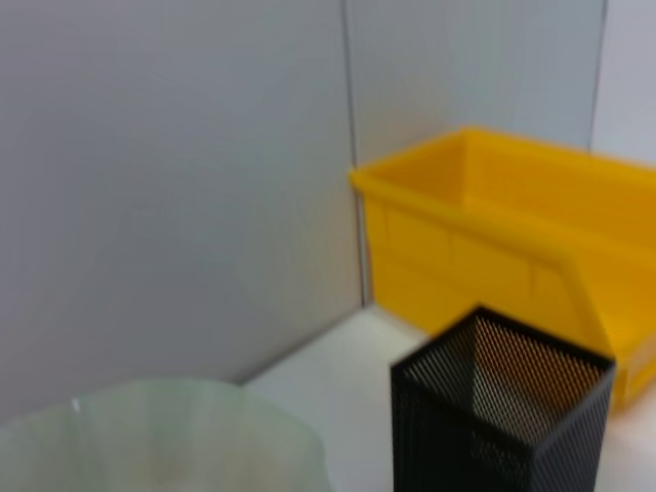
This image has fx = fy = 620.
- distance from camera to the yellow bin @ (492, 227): 38.0 cm
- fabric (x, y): Not found
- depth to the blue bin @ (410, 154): No blue bin in view
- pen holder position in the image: (502, 411)
